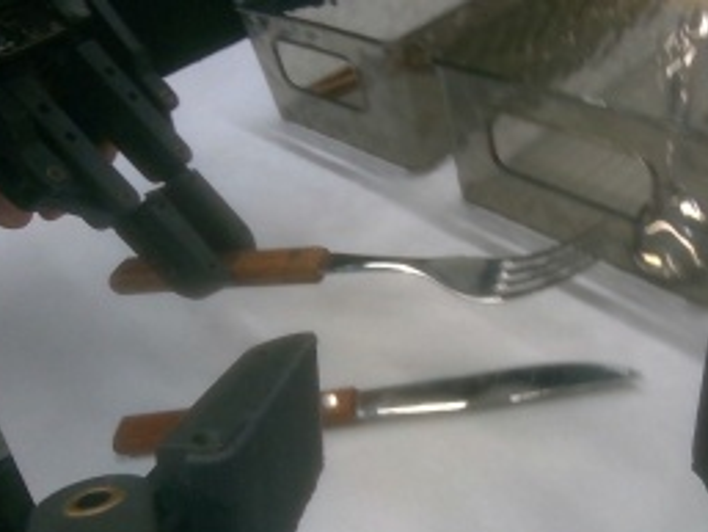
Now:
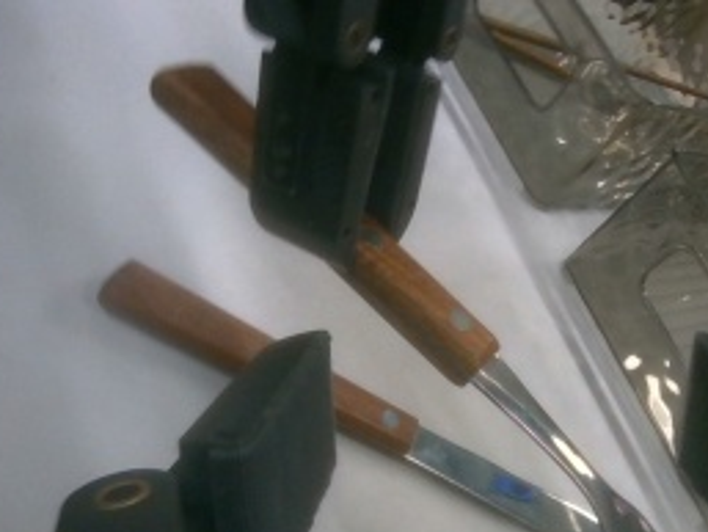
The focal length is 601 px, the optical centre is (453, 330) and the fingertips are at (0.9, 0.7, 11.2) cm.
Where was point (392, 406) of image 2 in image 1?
[331, 391]
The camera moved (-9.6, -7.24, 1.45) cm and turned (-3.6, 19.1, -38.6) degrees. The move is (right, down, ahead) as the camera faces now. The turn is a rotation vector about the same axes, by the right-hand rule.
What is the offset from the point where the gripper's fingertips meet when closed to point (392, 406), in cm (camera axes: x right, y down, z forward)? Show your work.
Match in image 1: (331, 391)
Lens distortion: small
Without the rotation = (331, 391) rotated by (3.6, -19.1, 38.6) degrees = (114, 188)
Parallax in x = 114 − 392 = -278 px
Pixels from centre = 114 − 453 = -339 px
Depth = (focal length × move right − pixels from centre × move ahead) / parallax = (601 × (-9.6) − (-339) × 1.45) / (-278) = (-5769.6 − (-491.55)) / (-278) = -5278.05 / (-278) = 19.0 cm
Right of the camera = (x − centre x) × depth / focal length = (392 − 453) × 19.0 / 601 = -1.9 cm
Down from the camera = (y − centre y) × depth / focal length = (406 − 330) × 19.0 / 601 = 2.4 cm
From the fingertips = (right, down, depth) − fingertips = (-1.9, 2.4, 19.0) − (0.9, 0.7, 11.2) = (-2.8, 1.7, 7.8) cm
Between the fingers? no
